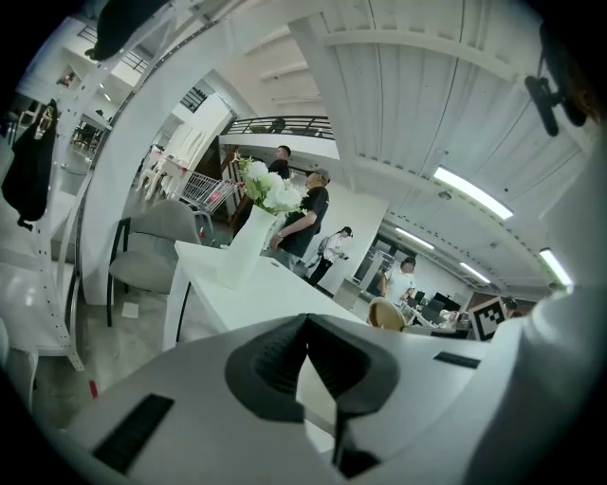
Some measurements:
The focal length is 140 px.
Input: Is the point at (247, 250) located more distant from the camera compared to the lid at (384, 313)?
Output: Yes.
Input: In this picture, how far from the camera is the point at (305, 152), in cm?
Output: Depth: 283.1 centimeters.
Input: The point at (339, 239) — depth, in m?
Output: I'd estimate 3.313 meters.
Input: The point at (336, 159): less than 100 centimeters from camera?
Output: No.
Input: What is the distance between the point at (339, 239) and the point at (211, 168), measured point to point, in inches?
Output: They're about 168.3 inches apart.
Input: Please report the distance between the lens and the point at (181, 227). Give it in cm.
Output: Close to 78.6 centimeters.
